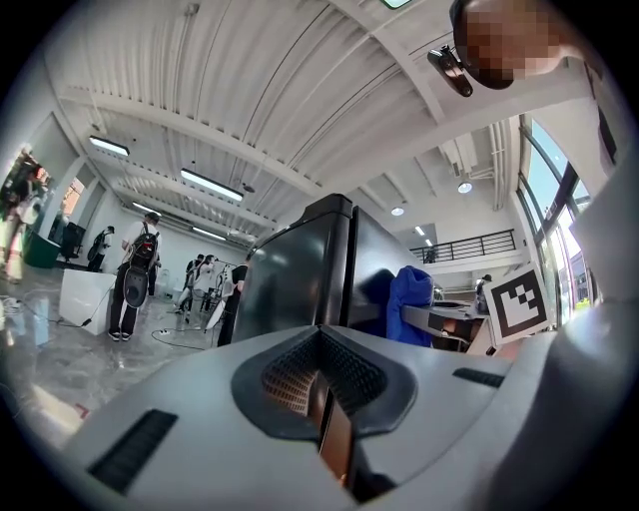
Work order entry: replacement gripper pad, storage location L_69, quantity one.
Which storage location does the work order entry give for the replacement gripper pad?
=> The storage location given is L_69.
From the camera, how far is the point at pixel (x=300, y=269)? Tell me briefly.
=> 202mm or so.
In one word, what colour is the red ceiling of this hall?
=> White
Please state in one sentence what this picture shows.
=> The picture is a fisheye view, taken from a gripper, of a large bright hall with a dark glossy object directly ahead and several people in the background.
What's the distance from my viewpoint to the cloth at pixel (x=409, y=295)? Tell me briefly.
=> Close to 199mm.
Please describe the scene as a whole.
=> The scene is a spacious interior with a ribbed ceiling, lit fixtures and a shiny floor, seen through a wide-angle lens. A grey gripper fills the foreground, with a dark glossy object and a blue cloth-like item beyond it. Several people stand on the left, and tall windows line the right side.
